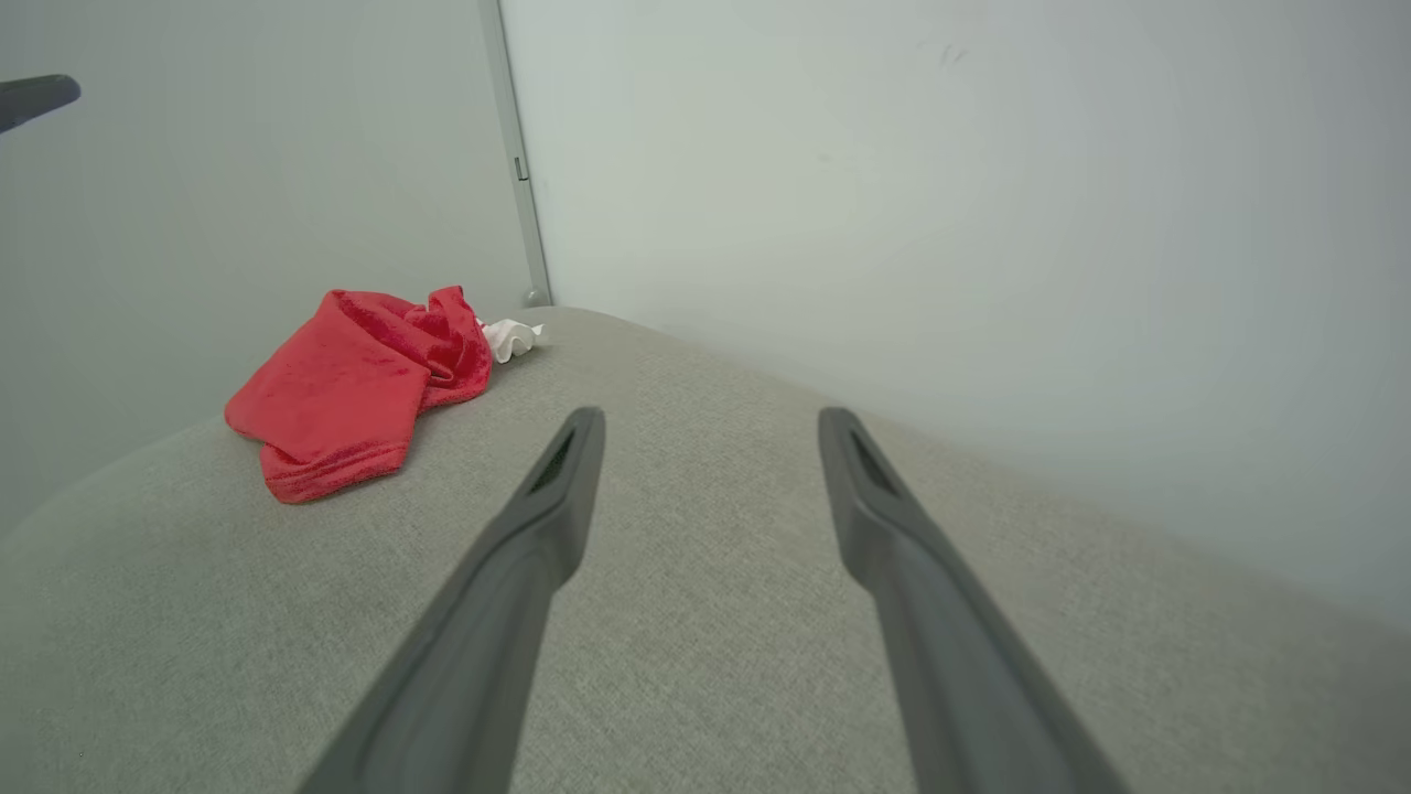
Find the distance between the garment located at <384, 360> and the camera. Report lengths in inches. Approximately 15.8in
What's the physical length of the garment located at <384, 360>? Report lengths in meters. Approximately 0.191m
